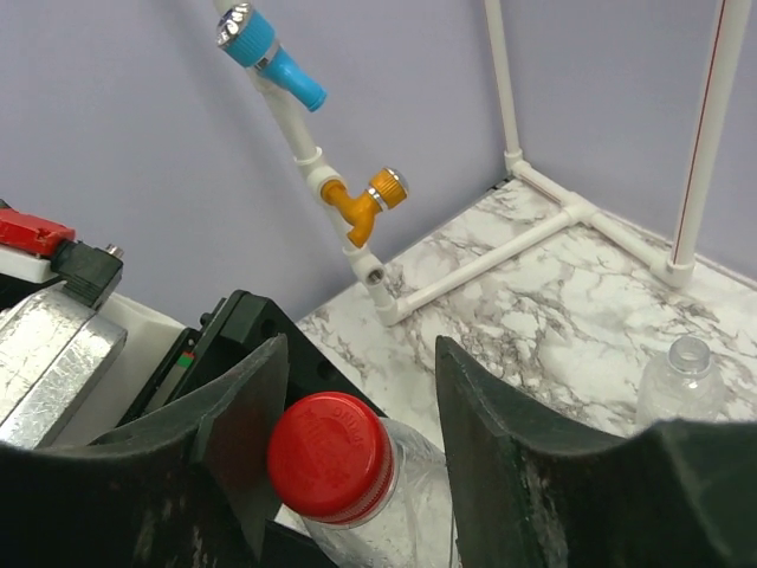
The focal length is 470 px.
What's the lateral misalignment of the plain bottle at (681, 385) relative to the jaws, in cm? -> right by 25.7 cm
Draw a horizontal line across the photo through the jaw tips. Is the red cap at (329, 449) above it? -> no
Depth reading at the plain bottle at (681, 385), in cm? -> 38.4 cm
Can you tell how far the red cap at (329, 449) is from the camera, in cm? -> 11.0 cm
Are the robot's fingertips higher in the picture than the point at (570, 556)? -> yes
